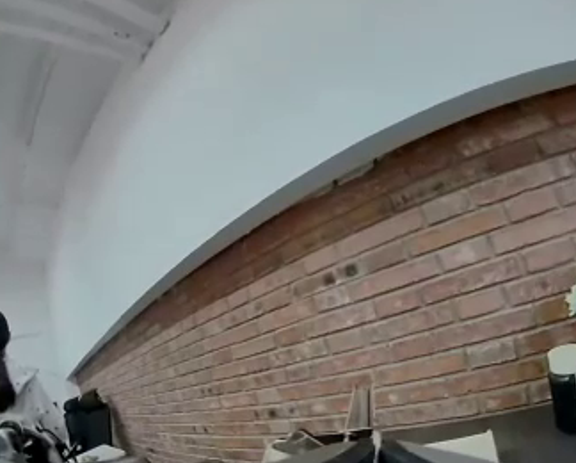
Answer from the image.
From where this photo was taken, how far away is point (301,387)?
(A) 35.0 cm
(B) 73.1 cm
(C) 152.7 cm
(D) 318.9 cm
B

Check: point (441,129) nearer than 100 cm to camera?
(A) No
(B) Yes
B

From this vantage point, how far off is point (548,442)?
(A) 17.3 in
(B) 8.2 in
B

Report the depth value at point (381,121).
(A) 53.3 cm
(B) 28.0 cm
A

